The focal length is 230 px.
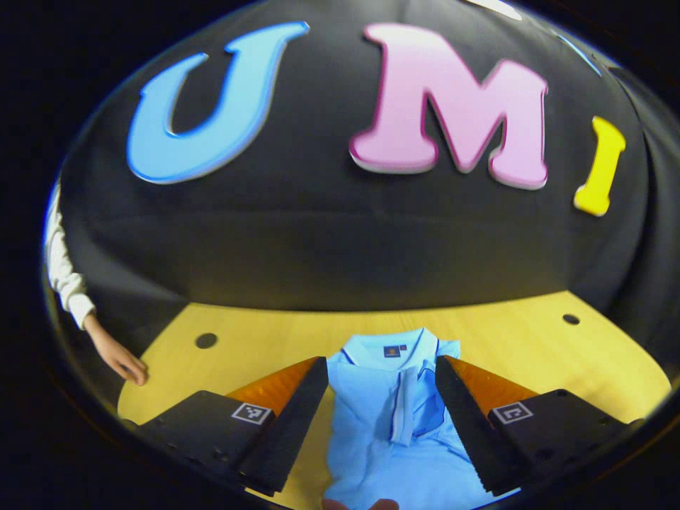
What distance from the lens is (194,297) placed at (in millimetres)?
487

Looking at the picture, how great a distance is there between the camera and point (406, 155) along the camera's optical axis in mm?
268

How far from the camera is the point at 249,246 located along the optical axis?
351 millimetres

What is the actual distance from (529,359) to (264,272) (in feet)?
1.640

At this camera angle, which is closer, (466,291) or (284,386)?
(284,386)

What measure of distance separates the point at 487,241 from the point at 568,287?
44.1cm

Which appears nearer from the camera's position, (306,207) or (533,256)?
(306,207)

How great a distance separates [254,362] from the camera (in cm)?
34.8

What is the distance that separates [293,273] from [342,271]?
85 mm

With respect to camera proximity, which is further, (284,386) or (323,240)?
(323,240)

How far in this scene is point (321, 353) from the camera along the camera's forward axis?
373 mm

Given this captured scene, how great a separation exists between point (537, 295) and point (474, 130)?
1.654 feet

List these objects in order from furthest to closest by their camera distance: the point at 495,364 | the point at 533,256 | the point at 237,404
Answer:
the point at 533,256 > the point at 495,364 > the point at 237,404

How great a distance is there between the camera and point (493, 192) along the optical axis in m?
0.288

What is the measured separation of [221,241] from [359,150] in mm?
265

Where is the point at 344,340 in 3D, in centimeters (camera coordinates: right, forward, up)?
(0.3, 40.6, -18.1)

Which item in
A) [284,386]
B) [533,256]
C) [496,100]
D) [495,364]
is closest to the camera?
[284,386]

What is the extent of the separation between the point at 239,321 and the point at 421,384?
398mm

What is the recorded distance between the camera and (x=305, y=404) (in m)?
0.094

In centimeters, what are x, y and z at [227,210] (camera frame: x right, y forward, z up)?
(-17.4, 31.1, 7.6)

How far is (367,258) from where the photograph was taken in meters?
0.364

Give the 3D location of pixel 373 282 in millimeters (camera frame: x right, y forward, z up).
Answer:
(59, 401, -55)

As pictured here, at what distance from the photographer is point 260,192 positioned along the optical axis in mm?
297
